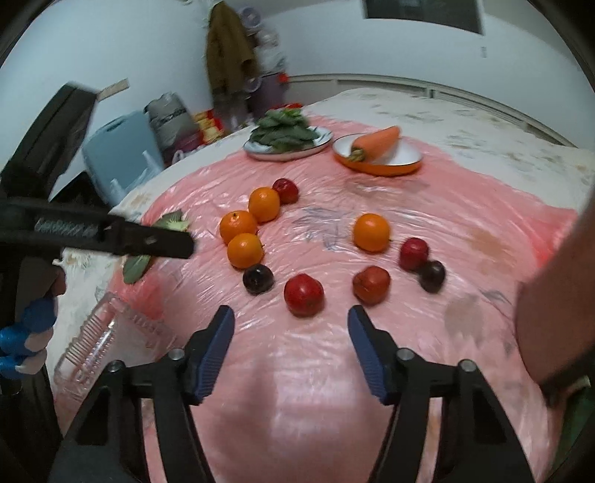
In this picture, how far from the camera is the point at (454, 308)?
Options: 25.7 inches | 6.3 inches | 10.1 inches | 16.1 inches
6.3 inches
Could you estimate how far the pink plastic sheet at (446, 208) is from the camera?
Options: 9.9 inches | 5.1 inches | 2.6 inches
9.9 inches
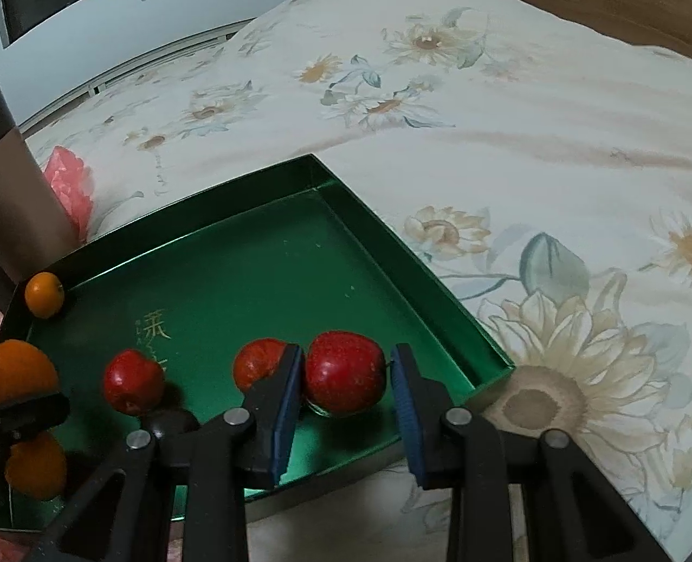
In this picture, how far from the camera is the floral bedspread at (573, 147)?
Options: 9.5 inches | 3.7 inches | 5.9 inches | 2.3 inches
9.5 inches
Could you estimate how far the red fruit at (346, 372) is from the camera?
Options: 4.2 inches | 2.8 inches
4.2 inches
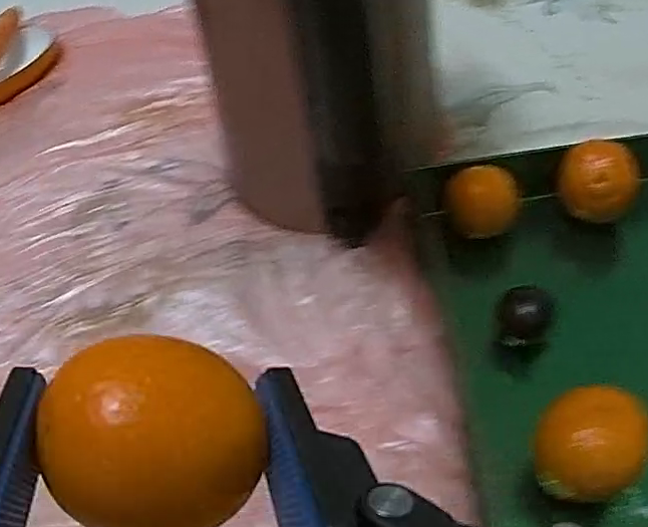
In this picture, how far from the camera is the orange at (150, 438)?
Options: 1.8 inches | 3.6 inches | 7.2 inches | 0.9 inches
3.6 inches
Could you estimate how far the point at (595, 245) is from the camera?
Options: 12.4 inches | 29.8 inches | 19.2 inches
12.4 inches
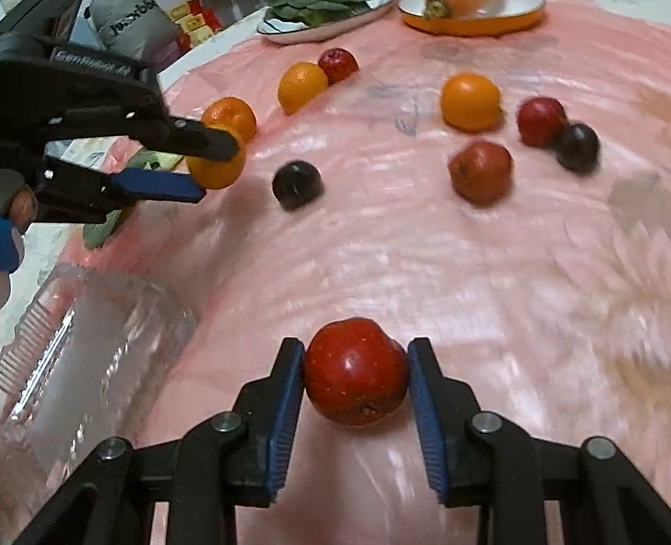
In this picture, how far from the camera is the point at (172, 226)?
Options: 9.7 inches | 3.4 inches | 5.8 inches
9.7 inches
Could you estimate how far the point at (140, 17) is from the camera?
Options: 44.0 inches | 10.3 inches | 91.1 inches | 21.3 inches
44.0 inches
